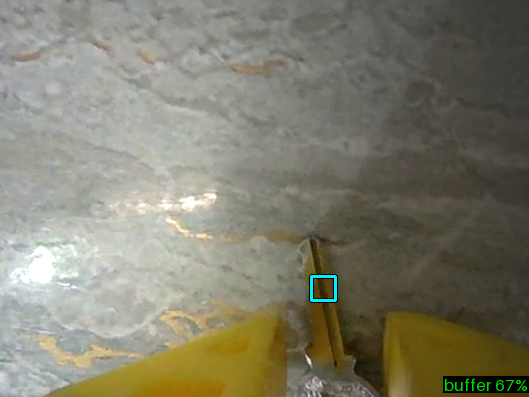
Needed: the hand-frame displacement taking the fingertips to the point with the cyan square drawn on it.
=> left by 0.3 cm, up by 1.0 cm and forward by 0.1 cm
